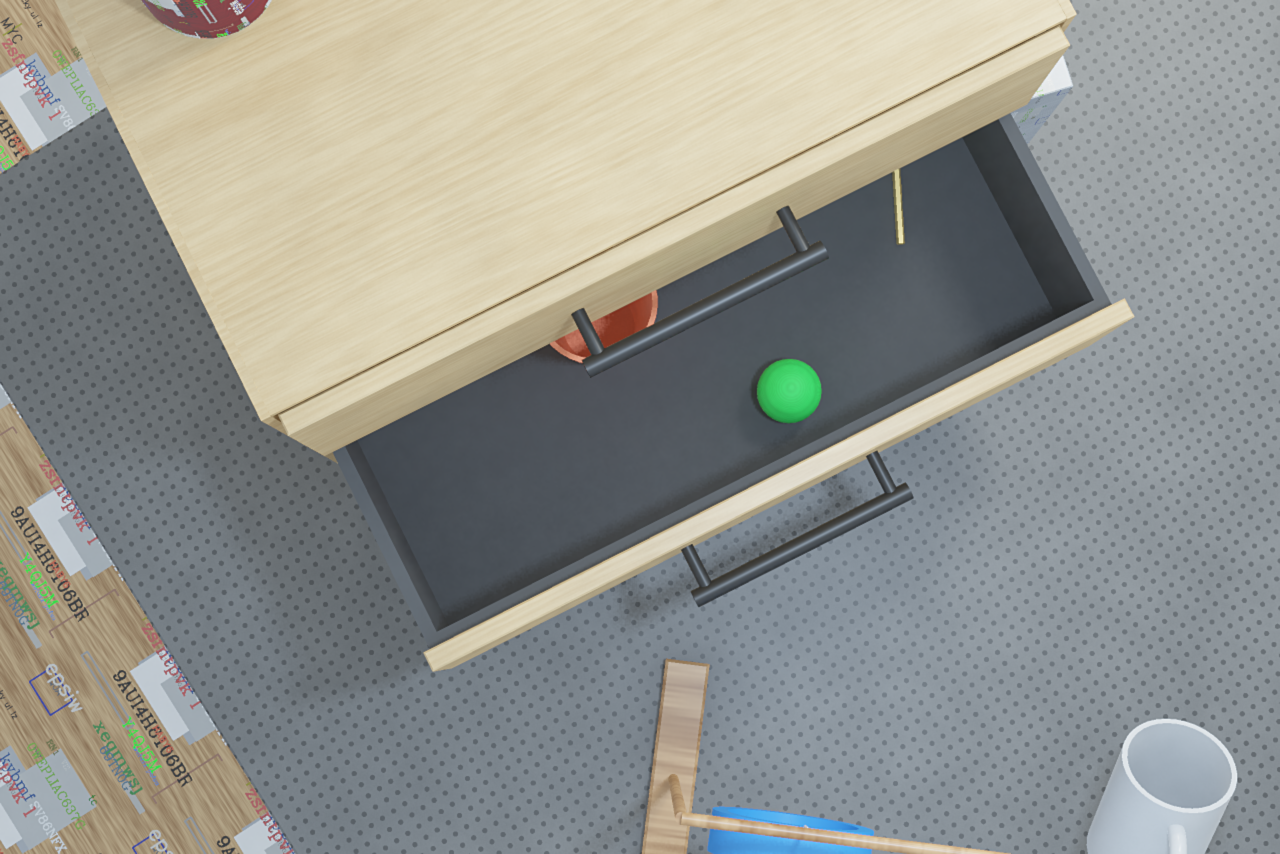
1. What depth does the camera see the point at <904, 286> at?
1.41 metres
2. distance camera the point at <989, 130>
1.35 metres
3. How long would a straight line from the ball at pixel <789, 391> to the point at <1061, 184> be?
0.32 metres
